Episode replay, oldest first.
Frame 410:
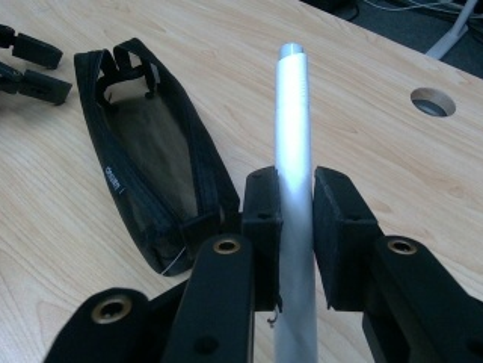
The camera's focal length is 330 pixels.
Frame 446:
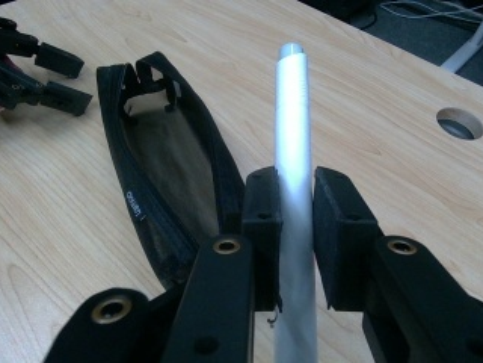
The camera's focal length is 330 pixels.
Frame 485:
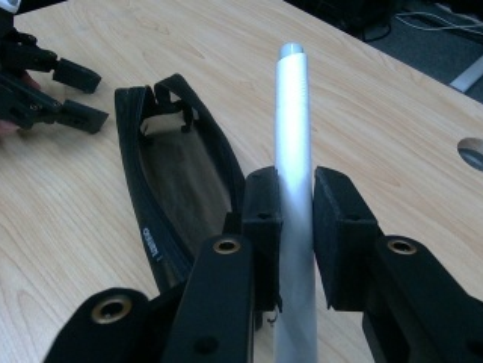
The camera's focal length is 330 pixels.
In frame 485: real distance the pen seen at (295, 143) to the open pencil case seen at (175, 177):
201 mm
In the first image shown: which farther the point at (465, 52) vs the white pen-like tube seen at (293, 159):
the point at (465, 52)
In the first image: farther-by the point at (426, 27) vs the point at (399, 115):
1267 mm
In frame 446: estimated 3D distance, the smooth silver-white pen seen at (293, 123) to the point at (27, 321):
219 mm
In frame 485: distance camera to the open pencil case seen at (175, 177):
298 mm
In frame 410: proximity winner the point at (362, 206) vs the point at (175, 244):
the point at (362, 206)
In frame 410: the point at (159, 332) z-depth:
65 mm
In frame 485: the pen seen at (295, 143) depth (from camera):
112 mm
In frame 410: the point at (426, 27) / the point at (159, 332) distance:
1987 mm
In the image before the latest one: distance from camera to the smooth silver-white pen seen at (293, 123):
116 mm
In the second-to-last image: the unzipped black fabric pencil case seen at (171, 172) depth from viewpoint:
290 mm
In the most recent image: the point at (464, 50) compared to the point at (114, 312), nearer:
the point at (114, 312)
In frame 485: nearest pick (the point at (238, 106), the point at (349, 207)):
the point at (349, 207)
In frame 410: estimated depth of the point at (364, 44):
417 mm
